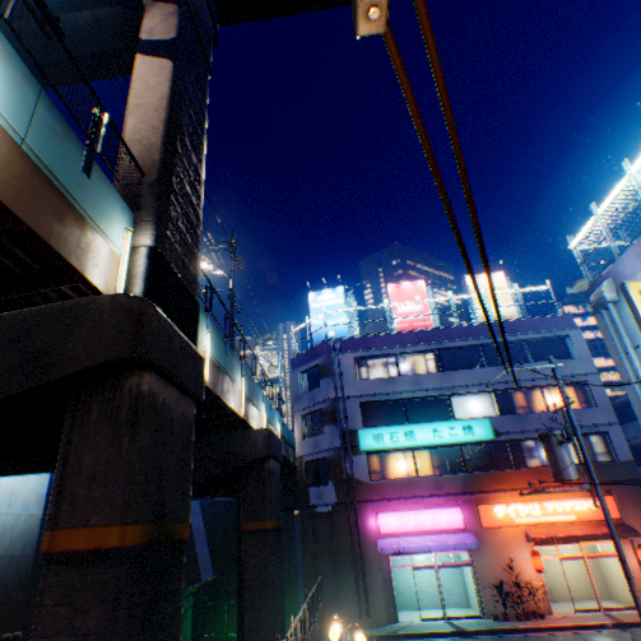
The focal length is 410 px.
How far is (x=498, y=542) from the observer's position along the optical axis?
2223 cm

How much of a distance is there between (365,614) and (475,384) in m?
14.1

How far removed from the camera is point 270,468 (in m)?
20.1

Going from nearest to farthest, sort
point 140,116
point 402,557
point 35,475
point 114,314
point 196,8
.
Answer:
1. point 114,314
2. point 140,116
3. point 196,8
4. point 35,475
5. point 402,557

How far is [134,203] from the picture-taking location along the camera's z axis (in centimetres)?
945

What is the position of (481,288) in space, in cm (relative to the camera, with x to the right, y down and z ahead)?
(1168, -233, 3051)

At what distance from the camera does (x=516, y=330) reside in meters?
27.0

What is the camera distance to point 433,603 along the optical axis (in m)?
23.8

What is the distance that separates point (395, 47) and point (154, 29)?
1552 centimetres

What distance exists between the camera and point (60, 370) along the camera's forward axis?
24.0 feet

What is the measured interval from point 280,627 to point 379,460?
9877 mm

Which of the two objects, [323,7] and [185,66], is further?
[323,7]

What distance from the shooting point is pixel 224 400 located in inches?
622

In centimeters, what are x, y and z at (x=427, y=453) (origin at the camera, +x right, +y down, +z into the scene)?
(632, 791, 2472)

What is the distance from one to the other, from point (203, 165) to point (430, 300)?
19.0 m

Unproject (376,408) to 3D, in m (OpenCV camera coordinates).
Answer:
(3.49, 5.58, 26.08)

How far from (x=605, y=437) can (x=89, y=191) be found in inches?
1104

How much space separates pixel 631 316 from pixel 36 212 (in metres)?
18.0

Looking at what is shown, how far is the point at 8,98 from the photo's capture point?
589 centimetres

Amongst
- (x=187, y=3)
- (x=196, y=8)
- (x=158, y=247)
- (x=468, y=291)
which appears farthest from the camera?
(x=468, y=291)

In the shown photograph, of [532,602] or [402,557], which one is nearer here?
[532,602]

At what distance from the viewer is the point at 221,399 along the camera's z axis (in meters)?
15.5

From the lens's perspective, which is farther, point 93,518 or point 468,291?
point 468,291
